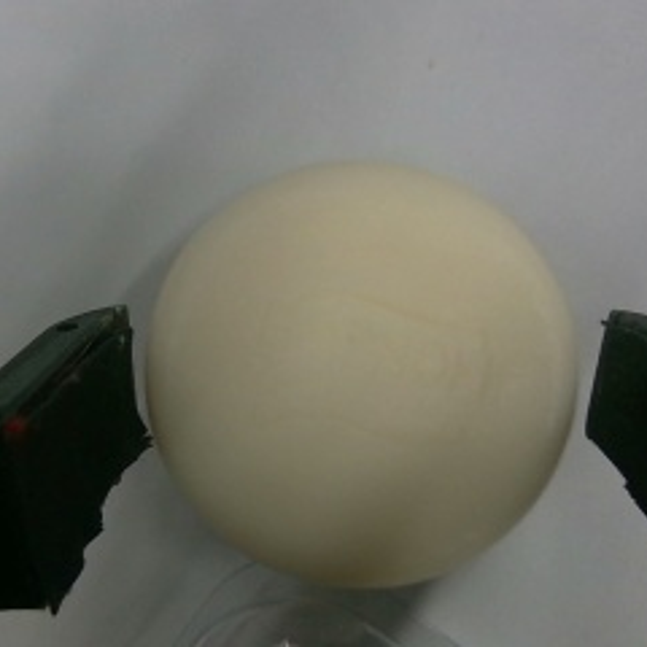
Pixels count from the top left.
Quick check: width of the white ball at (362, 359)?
5.5 cm.
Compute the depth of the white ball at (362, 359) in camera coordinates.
8.1 cm.
